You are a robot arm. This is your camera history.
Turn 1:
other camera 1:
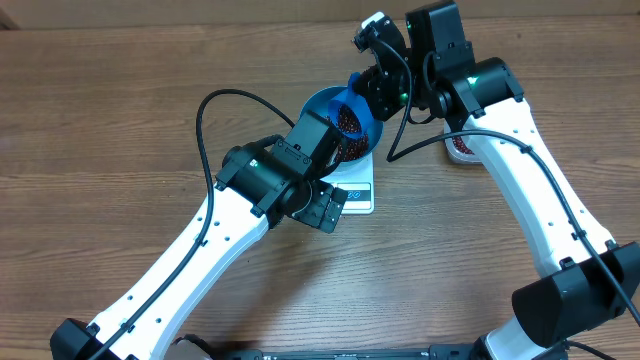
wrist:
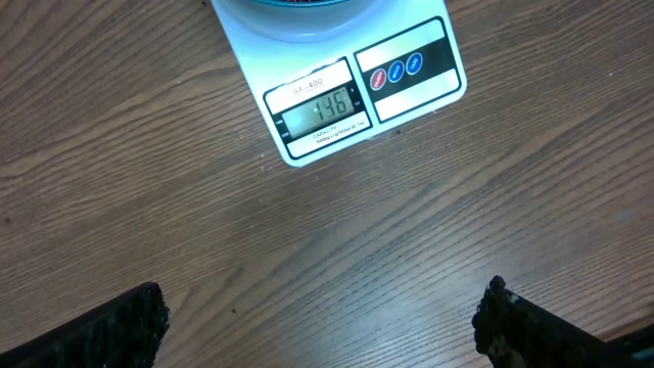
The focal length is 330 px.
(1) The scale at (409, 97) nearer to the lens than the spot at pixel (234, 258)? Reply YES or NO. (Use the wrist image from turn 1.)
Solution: YES
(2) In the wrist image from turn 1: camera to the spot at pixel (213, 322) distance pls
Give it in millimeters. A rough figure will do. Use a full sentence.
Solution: Seen from the camera, the spot at pixel (213, 322) lies at a depth of 302 millimetres.
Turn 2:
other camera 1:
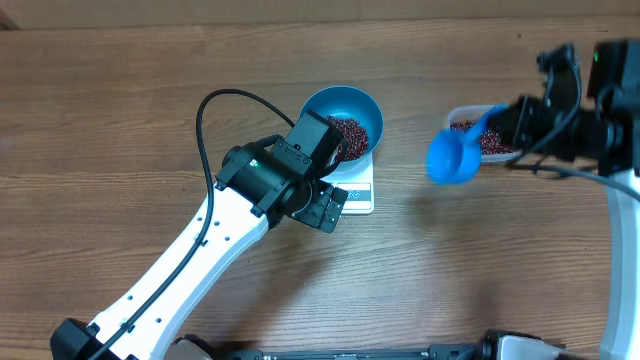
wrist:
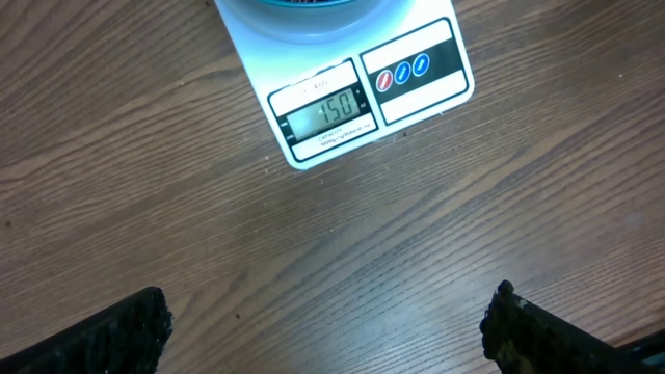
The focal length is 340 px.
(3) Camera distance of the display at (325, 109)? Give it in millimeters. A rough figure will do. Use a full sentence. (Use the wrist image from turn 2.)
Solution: Relative to the camera, the display at (325, 109) sits at a depth of 252 millimetres.
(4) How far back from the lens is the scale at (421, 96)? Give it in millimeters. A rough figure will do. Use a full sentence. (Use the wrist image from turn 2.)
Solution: The photo places the scale at (421, 96) at a depth of 253 millimetres.
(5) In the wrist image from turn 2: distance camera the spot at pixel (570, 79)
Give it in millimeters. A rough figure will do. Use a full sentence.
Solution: From where the picture was taken, the spot at pixel (570, 79) is about 266 millimetres away.
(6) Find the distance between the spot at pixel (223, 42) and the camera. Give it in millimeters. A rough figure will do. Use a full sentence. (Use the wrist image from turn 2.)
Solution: The distance between the lens and the spot at pixel (223, 42) is 261 millimetres.
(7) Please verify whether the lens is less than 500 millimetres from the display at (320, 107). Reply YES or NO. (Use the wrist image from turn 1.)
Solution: YES
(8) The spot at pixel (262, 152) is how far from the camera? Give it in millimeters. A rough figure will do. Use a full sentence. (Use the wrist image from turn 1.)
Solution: The depth of the spot at pixel (262, 152) is 276 millimetres.
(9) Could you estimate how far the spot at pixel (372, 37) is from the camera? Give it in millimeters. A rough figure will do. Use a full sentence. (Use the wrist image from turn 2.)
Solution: The spot at pixel (372, 37) sits 240 millimetres from the camera.
